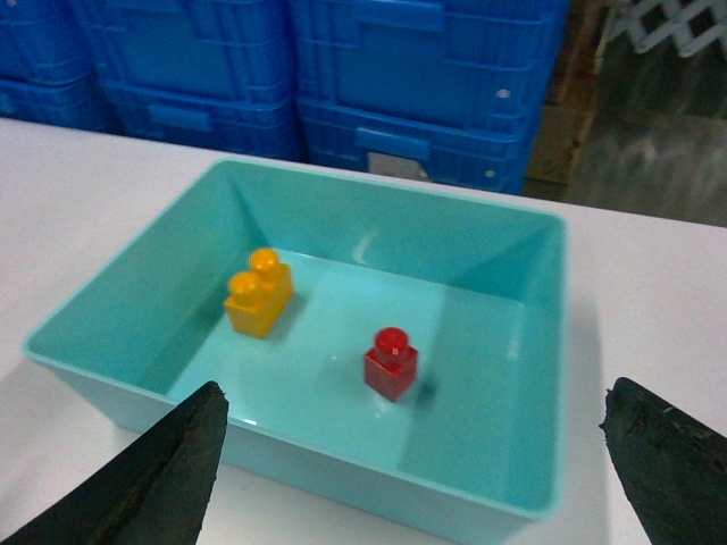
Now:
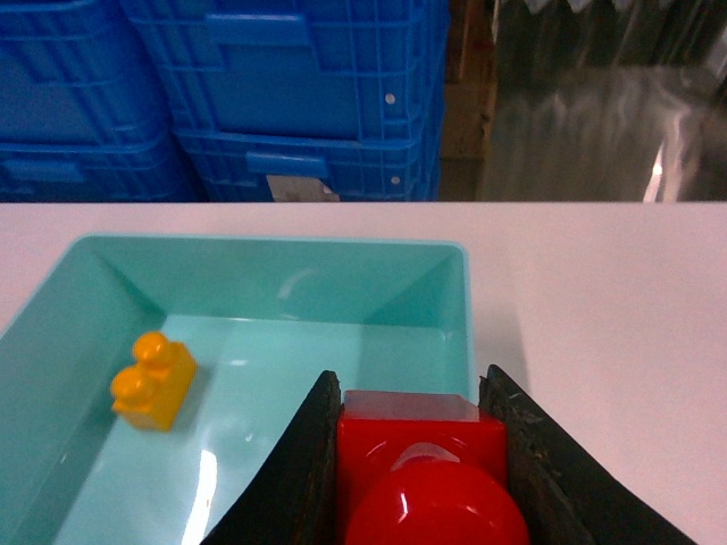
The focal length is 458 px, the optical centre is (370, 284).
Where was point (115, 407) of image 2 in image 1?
[226, 303]
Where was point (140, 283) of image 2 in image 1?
[257, 212]
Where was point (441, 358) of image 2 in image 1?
[517, 326]
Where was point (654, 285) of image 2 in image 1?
out of view
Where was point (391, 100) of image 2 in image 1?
[503, 94]
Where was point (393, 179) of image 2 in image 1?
[488, 173]
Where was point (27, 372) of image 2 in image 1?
[164, 259]
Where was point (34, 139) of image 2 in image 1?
[178, 87]
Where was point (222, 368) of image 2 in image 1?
[314, 298]
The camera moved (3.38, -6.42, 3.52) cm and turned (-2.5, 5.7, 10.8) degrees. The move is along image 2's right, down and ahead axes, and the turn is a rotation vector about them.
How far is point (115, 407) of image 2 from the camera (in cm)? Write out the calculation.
In image 1: (226, 303)
Lens distortion: small
Corrected for the turn = (226, 303) rotated by (2.5, -5.7, -10.8) degrees = (179, 315)
Parallax in y = 315 − 407 = -92 px
Pixels from centre = 315 − 284 = 31 px
Depth = (focal length × move down − pixels from centre × move ahead) / parallax = (458 × (-6.42) − 31 × 3.52) / (-92) = (-2940.36 − 109.12) / (-92) = -3049.48 / (-92) = 33.1 cm
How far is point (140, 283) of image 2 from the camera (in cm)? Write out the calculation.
In image 1: (257, 212)
Lens distortion: small
Corrected for the turn = (257, 212) rotated by (2.5, -5.7, -10.8) degrees = (193, 217)
Parallax in y = 217 − 283 = -66 px
Pixels from centre = 217 − 284 = -67 px
Depth = (focal length × move down − pixels from centre × move ahead) / parallax = (458 × (-6.42) − (-67) × 3.52) / (-66) = (-2940.36 − (-235.84)) / (-66) = -2704.52 / (-66) = 41.0 cm
